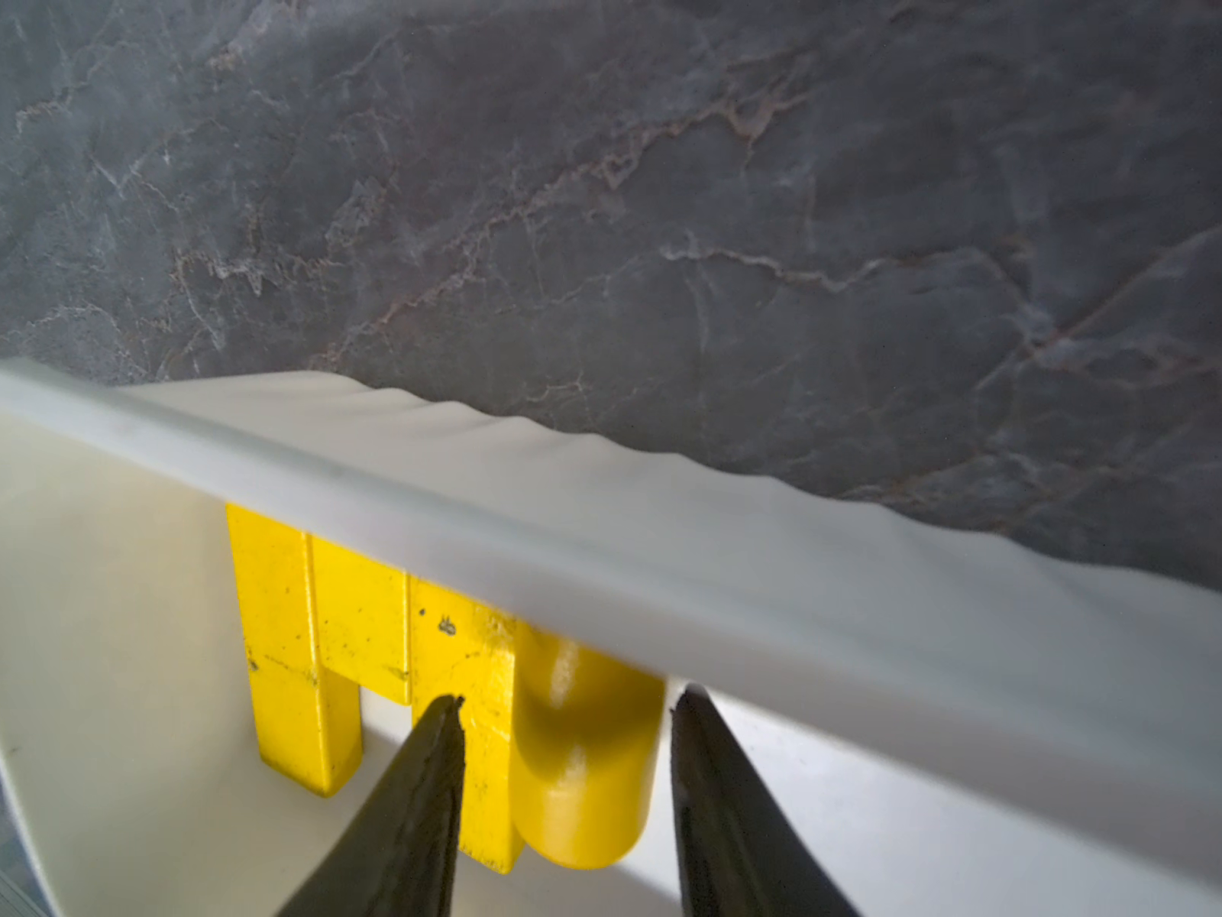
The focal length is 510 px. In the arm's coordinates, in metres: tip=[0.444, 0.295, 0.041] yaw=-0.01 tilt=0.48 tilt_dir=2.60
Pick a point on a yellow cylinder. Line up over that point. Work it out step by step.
Yellow cylinder: at (583, 795)
Going straight down, the gripper lands at: (564, 737)
Error right in the picture ≈ 0.006 m
Error up in the picture ≈ -0.003 m
Picture right, in the arm's axes = (cos(yaw), sin(yaw)) = (cos(-0.01), sin(-0.01)) = (1.000, -0.010)
Picture up, in the arm's axes = (-sin(yaw), cos(yaw)) = (0.010, 1.000)
Move = error right × picture right + error up × picture up = 0.006 × (1.000, -0.010) + (-0.003) × (0.010, 1.000) = (0.006, -0.003) m
New position = tip + move = (0.444, 0.295) + (0.006, -0.003) = (0.450, 0.292) m
Distance to move = √(0.006² + (-0.003)²) = 0.007 m
Lined up already (within 0.02 m)? 0.007 < 0.02, so yes
